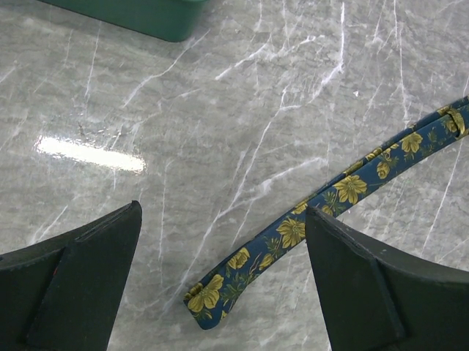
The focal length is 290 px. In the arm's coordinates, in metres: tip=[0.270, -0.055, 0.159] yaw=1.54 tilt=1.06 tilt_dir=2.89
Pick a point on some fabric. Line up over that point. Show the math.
Fabric: at (210, 299)
Going straight down, the gripper lands at: (173, 212)
Offset right in the picture ≈ 0.031 m
Offset up in the picture ≈ -0.078 m
Picture right, in the arm's axes = (cos(yaw), sin(yaw)) = (cos(1.54), sin(1.54)) = (0.031, 1.000)
Picture up, in the arm's axes = (-sin(yaw), cos(yaw)) = (-1.000, 0.031)
Move = offset right * picture right + offset up * picture up = 0.031 * (0.031, 1.000) + (-0.078) * (-1.000, 0.031) = (0.079, 0.029) m
New position = tip + move = (0.270, -0.055) + (0.079, 0.029) = (0.349, -0.026) m
Length of the move = sqrt(0.079^2 + 0.029^2) = 0.084 m
Lined up before the move (within 0.02 m)? 0.084 >= 0.02, so no
